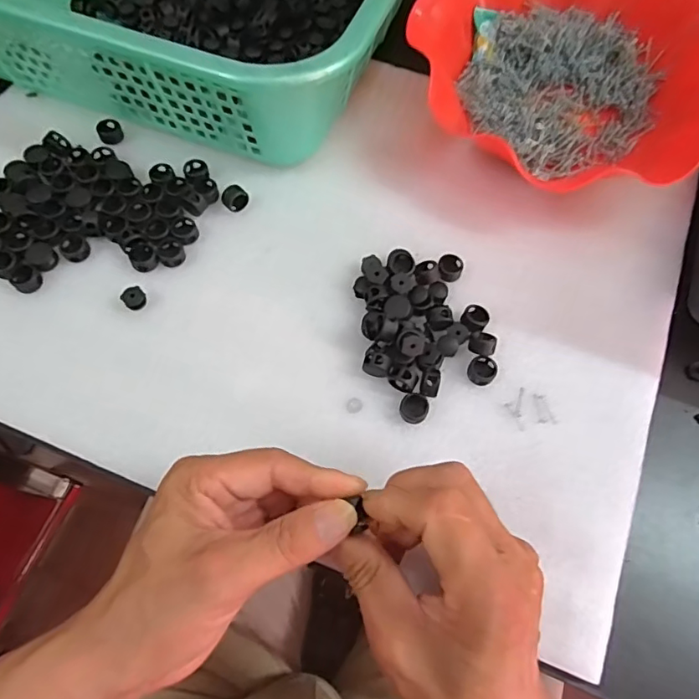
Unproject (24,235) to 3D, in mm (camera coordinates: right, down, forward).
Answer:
(-214, -75, 357)

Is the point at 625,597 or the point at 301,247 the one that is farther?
the point at 301,247

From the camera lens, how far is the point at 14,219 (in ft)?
1.175

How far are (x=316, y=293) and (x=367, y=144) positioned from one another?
0.132m

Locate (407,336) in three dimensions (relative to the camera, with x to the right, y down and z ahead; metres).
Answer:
(0.034, -0.007, 0.312)

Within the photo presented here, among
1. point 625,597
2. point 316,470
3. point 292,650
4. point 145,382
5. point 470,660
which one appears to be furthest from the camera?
point 292,650

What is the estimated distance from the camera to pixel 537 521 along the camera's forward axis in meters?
0.296

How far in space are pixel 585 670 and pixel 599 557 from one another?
0.185 ft

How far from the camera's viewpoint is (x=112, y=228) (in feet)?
1.190

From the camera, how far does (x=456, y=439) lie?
1.029 ft

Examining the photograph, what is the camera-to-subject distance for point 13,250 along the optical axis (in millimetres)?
352

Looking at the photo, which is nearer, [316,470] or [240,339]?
[316,470]

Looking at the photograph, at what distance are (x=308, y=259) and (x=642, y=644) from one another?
0.298 m

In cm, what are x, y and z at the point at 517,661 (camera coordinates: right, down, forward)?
(6.7, 12.3, 20.6)

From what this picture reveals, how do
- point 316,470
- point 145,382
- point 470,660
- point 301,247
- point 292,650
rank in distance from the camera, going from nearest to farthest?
point 470,660, point 316,470, point 145,382, point 301,247, point 292,650

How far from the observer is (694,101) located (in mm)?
370

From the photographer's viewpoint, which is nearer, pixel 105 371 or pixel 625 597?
pixel 625 597

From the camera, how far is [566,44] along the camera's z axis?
0.405 meters

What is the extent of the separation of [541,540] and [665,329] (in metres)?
0.163

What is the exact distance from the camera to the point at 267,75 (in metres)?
0.294

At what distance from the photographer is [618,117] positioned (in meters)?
0.404

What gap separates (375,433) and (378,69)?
0.308 metres

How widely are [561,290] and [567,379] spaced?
66 mm
